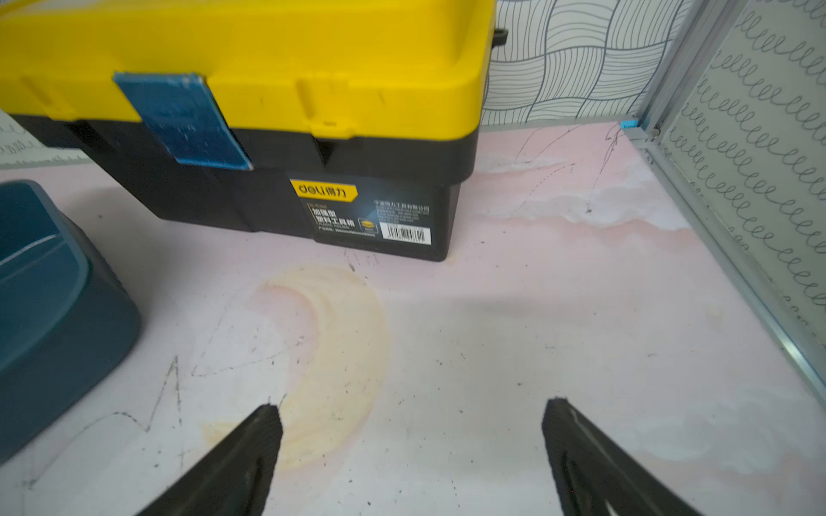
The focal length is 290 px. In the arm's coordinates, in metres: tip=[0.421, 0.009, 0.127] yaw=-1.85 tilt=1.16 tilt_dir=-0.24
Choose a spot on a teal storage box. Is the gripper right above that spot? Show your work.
Teal storage box: at (70, 317)
Spot straight below the gripper: (425, 461)
Gap right in the image ≈ -0.231 m
Gap up in the image ≈ 0.067 m
Image right, in the arm's axes = (cos(yaw), sin(yaw)) = (cos(-1.85), sin(-1.85)) = (-0.276, -0.961)
Image up, in the arm's axes = (-sin(yaw), cos(yaw)) = (0.961, -0.276)
Move = gap right × image right + gap up × image up = -0.231 × (-0.276, -0.961) + 0.067 × (0.961, -0.276) = (0.128, 0.203) m
Goal = tip + move = (0.421, 0.009) + (0.128, 0.203) = (0.549, 0.212) m
Length of the move = √(0.128² + 0.203²) = 0.240 m
Lined up (within 0.02 m)? 0.240 ≥ 0.02, so no
